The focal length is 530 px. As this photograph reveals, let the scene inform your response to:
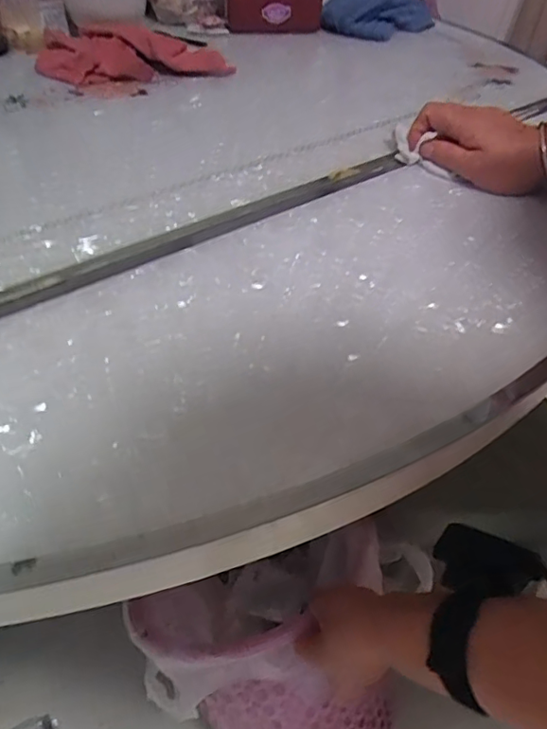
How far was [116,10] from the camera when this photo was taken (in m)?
0.768

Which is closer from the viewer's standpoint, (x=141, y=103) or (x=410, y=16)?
(x=141, y=103)

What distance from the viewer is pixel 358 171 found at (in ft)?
1.605

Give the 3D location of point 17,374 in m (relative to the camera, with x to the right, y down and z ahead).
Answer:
(-0.138, 0.005, 0.284)

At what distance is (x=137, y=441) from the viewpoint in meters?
0.259

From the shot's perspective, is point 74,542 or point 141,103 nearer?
point 74,542

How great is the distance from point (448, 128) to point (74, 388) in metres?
0.398

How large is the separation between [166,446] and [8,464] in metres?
0.071

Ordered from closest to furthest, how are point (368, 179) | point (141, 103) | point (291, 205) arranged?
1. point (291, 205)
2. point (368, 179)
3. point (141, 103)

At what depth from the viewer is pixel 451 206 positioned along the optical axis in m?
0.450

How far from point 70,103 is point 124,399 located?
0.443 metres

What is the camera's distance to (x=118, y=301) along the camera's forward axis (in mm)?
333

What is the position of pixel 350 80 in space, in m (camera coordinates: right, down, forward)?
(0.105, -0.387, 0.720)

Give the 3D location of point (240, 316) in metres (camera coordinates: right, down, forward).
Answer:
(-0.020, -0.030, 0.331)

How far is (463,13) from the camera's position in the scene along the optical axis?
53.68 inches

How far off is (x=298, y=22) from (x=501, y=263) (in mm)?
645

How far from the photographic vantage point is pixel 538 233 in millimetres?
436

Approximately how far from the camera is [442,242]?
1.344ft

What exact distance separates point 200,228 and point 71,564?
0.264 meters

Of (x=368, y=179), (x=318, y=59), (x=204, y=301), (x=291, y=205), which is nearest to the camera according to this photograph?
(x=204, y=301)

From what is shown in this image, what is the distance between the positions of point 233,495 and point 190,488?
0.066 feet

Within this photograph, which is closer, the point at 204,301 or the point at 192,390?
the point at 192,390

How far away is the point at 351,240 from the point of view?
0.405 meters
